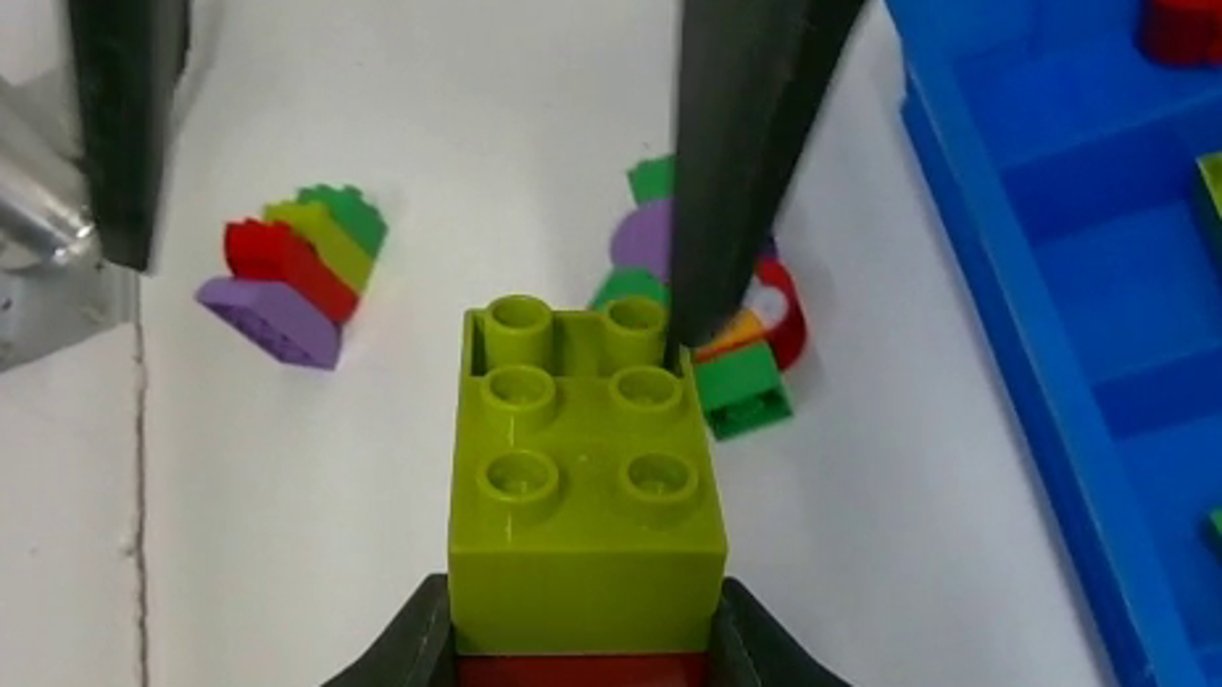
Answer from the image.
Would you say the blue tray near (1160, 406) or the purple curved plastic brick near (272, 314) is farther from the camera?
The purple curved plastic brick.
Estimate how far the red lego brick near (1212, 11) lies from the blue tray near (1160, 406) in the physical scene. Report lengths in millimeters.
153 mm.
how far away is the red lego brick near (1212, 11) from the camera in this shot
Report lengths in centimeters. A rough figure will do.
36 cm.
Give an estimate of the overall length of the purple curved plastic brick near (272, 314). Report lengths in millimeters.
62 mm.
